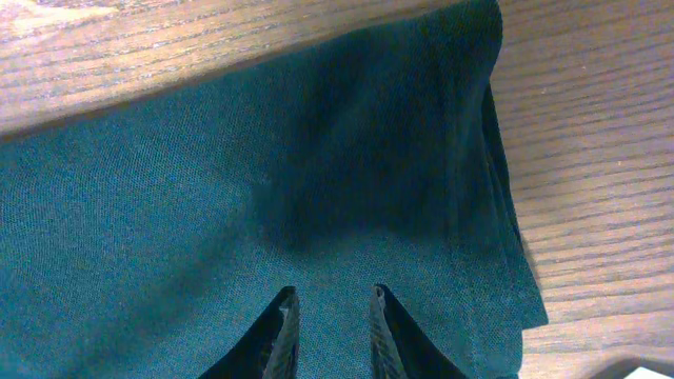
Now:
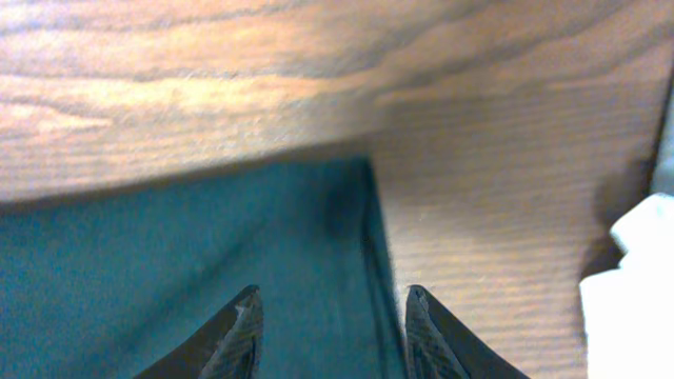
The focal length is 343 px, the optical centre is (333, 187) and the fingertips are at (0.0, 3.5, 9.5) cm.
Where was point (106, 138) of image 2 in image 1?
[112, 33]
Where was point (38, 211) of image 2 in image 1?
[32, 136]
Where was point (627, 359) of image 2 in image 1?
out of view
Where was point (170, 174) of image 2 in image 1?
[204, 71]
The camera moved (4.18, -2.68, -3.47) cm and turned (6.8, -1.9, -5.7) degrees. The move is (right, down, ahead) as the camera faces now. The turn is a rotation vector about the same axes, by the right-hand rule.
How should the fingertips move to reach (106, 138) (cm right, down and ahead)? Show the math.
In image 1: (112, 33)
Lens distortion: small
With the camera's turn undone = (112, 33) rotated by (-6.8, 1.9, 5.7) degrees = (151, 63)
Shift in y = 63 − 138 = -75 px
Pixels from centre = 63 − 187 = -124 px
Depth = (focal length × move down − pixels from centre × move ahead) / shift = (343 × (-2.68) − (-124) × (-3.47)) / (-75) = (-919.24 − 430.28) / (-75) = -1349.52 / (-75) = 18.0 cm
Right of the camera = (x − centre x) × depth / focal length = (106 − 333) × 18.0 / 343 = -11.9 cm
Down from the camera = (y − centre y) × depth / focal length = (138 − 187) × 18.0 / 343 = -2.6 cm
From the fingertips = (right, down, depth) − fingertips = (-11.9, -2.6, 18.0) − (0.0, 3.5, 9.5) = (-11.9, -6.1, 8.5) cm
If I closed now, would that point be between the fingertips? no
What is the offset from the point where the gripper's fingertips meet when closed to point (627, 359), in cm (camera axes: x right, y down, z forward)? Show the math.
In image 1: out of view, so can't triangulate
Depth by eye ≈ 13.7 cm
Right of the camera = (x − centre x) × depth / focal length = (627 − 333) × 13.7 / 343 = 11.7 cm
Down from the camera = (y − centre y) × depth / focal length = (359 − 187) × 13.7 / 343 = 6.9 cm
From the fingertips = (right, down, depth) − fingertips = (11.7, 6.9, 13.7) − (0.0, 3.5, 9.5) = (11.7, 3.4, 4.2) cm
If I closed now, would that point be between the fingertips? no
